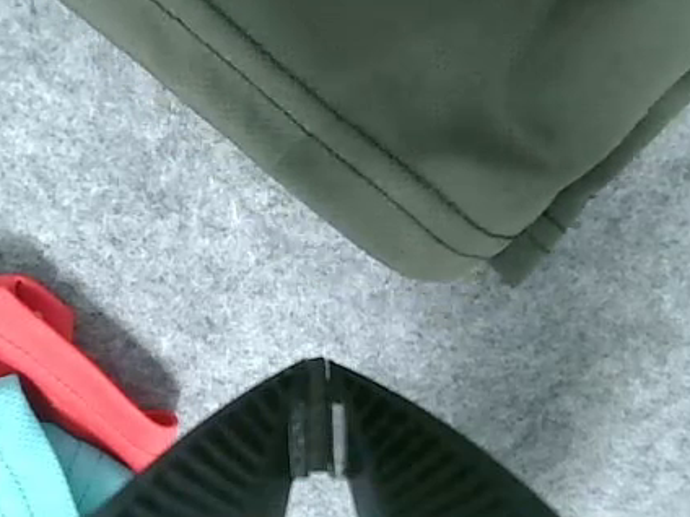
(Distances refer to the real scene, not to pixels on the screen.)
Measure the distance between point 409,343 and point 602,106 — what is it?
8.0cm

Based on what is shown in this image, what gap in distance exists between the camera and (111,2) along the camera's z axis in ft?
0.495

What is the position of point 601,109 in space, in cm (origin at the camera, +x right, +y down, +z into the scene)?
(5.7, -3.3, 16.3)

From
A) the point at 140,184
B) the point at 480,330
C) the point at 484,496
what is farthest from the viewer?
the point at 480,330

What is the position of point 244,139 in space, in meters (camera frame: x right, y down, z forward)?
(-0.022, -0.027, 0.165)

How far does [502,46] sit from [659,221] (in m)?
0.066

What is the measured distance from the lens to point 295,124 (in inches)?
6.46

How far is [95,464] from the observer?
0.663 feet

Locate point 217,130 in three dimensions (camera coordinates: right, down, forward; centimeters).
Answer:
(-2.9, -2.9, 17.0)

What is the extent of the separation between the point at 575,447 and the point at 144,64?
162mm

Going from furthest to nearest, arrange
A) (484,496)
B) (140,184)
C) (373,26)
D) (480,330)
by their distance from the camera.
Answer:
(480,330) > (140,184) > (373,26) > (484,496)

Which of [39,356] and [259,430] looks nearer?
[259,430]

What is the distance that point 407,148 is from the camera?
6.36 inches

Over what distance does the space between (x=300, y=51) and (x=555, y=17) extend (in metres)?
0.055

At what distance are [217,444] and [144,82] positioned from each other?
0.092 m

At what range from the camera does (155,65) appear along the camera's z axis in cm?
15.8

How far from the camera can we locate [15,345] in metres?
0.181

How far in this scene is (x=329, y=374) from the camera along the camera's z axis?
12.3 cm

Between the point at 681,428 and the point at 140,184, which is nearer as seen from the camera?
the point at 140,184

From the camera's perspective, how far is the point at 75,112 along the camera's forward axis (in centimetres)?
16.6

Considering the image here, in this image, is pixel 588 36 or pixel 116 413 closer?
pixel 588 36

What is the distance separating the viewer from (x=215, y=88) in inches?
6.34

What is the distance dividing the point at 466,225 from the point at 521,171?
1.8 cm
